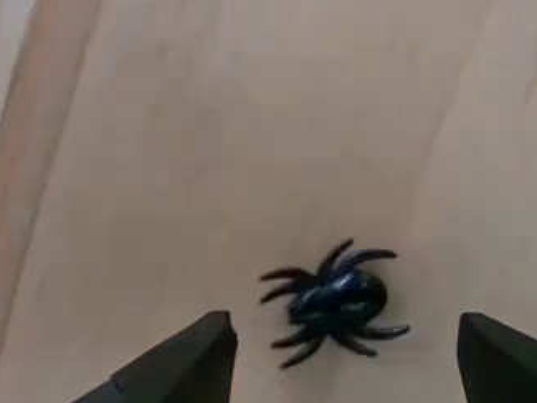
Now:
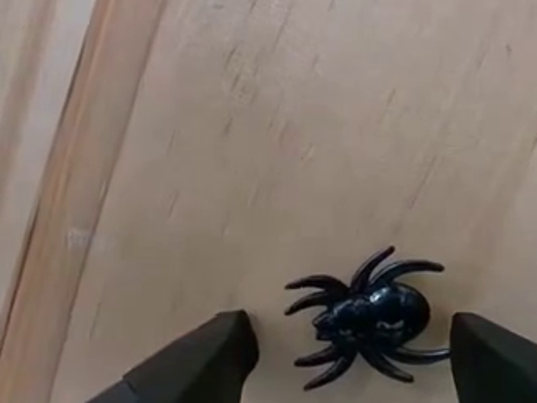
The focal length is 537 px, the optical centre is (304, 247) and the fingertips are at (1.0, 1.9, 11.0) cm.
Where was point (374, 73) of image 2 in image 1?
[292, 67]
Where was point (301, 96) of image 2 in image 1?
[229, 88]
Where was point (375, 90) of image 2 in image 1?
[291, 81]
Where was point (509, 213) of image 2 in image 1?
[420, 195]
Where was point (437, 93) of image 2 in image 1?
[349, 84]
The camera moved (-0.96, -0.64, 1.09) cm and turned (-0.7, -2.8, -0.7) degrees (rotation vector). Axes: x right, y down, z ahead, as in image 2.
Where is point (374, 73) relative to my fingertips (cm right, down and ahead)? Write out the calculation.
Match in image 1: (292, 67)
Lens distortion: small
With the camera's turn undone = (292, 67) rotated by (0.7, 2.8, 0.7) degrees = (321, 60)
Disparity in x = 321 - 374 = -53 px
Pixels from centre = 321 - 304 = 17 px
Depth = (focal length * move right - pixels from centre * move ahead) / disparity = (537 * (-0.96) - 17 * 1.09) / (-53) = (-515.52 - 18.53) / (-53) = -534.05 / (-53) = 10.1 cm
Right of the camera = (x - centre x) * depth / focal length = (374 - 304) * 10.1 / 537 = 1.3 cm
Down from the camera = (y - centre y) * depth / focal length = (73 - 247) * 10.1 / 537 = -3.3 cm
From the fingertips = (right, down, depth) - fingertips = (1.3, -3.3, 10.1) - (1.0, 1.9, 11.0) = (0.3, -5.2, -0.9) cm
Between the fingers? no
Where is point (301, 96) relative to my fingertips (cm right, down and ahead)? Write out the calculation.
Match in image 1: (229, 88)
Lens distortion: small
With the camera's turn undone = (229, 88) rotated by (0.7, 2.8, 0.7) degrees = (257, 81)
Disparity in x = 257 - 301 = -44 px
Pixels from centre = 257 - 304 = -47 px
Depth = (focal length * move right - pixels from centre * move ahead) / disparity = (537 * (-0.96) - (-47) * 1.09) / (-44) = (-515.52 - (-51.23)) / (-44) = -464.29 / (-44) = 10.6 cm
Right of the camera = (x - centre x) * depth / focal length = (301 - 304) * 10.6 / 537 = -0.1 cm
Down from the camera = (y - centre y) * depth / focal length = (96 - 247) * 10.6 / 537 = -3.0 cm
From the fingertips = (right, down, depth) - fingertips = (-0.1, -3.0, 10.6) - (1.0, 1.9, 11.0) = (-1.1, -4.9, -0.4) cm
Between the fingers? no
